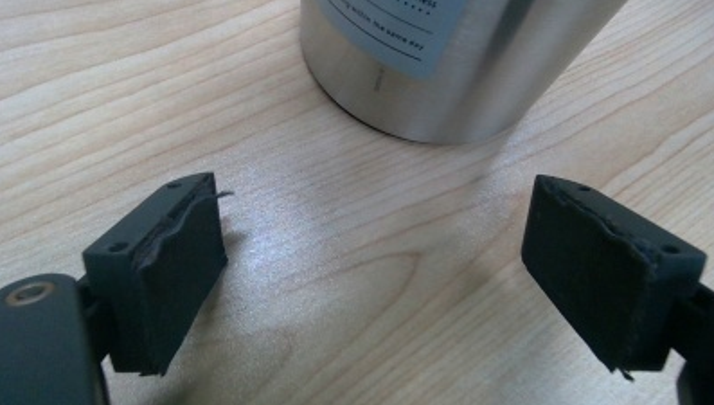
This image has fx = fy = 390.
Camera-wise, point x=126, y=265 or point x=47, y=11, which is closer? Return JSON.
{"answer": "point x=126, y=265"}

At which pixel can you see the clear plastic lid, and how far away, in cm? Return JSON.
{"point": null, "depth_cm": null}

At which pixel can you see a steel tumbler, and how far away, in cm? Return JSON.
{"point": [454, 62], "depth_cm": 9.2}

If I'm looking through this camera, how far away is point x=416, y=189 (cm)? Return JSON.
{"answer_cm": 11.9}

